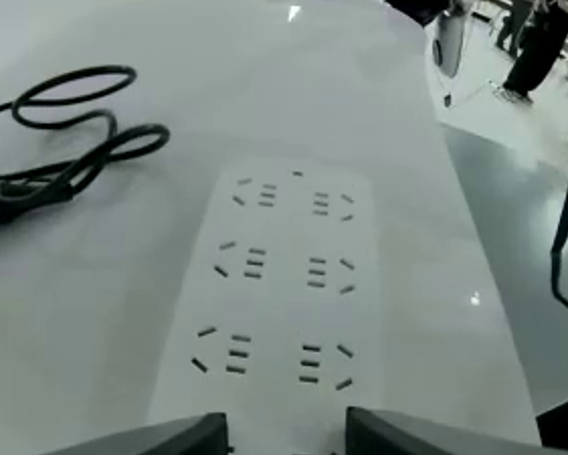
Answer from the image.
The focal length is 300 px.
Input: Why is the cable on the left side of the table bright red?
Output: It's actually black, not red.
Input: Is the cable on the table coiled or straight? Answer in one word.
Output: Coiled
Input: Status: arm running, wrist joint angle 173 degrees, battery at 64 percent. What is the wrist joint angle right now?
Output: 173 degrees
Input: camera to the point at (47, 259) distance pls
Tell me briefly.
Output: 15.3 cm from the camera.
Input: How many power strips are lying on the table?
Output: There is one power strip on the table.
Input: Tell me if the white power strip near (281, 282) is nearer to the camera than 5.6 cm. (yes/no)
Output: no
